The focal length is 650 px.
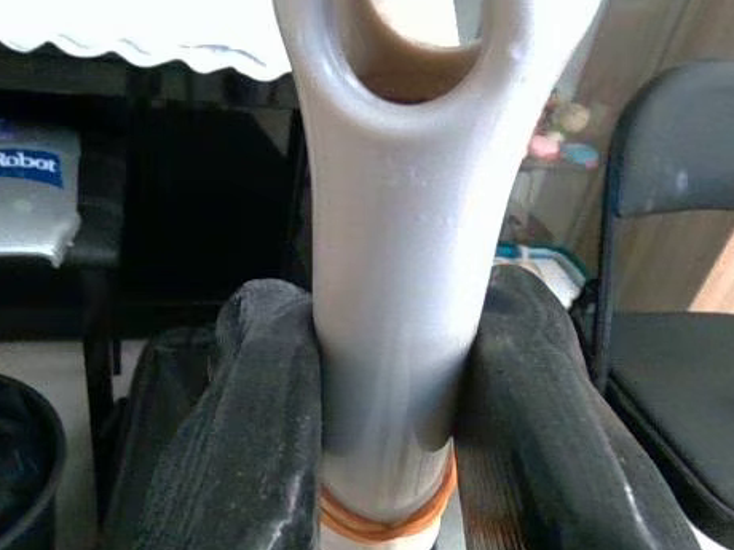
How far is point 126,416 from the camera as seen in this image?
83.1 centimetres

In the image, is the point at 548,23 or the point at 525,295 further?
the point at 525,295

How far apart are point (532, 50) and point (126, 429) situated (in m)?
0.848

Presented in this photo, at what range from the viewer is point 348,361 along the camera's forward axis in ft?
0.266

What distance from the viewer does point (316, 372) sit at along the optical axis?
0.077m

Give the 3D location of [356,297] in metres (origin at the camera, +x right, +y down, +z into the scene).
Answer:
(-0.001, 0.002, 0.074)

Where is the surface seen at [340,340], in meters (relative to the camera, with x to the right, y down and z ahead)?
(-0.003, 0.008, 0.080)

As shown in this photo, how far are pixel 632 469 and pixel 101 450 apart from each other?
2.999 ft

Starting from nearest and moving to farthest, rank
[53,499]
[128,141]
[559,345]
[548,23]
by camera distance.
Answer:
1. [548,23]
2. [559,345]
3. [53,499]
4. [128,141]

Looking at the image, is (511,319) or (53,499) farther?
(53,499)

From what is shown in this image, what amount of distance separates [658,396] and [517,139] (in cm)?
82.5

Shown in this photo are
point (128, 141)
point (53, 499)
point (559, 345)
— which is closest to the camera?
point (559, 345)

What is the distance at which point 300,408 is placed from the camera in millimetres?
68

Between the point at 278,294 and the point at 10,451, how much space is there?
776 millimetres

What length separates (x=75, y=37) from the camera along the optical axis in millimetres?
629

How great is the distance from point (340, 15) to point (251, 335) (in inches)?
1.52

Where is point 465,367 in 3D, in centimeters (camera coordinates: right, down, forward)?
(1.3, 1.2, 8.5)

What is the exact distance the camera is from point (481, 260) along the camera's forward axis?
73 mm

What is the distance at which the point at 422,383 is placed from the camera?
3.22 inches

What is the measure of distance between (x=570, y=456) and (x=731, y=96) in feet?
3.023

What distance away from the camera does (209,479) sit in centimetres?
6.0

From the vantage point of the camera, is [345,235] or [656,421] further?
[656,421]

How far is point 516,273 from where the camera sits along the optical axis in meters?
0.098
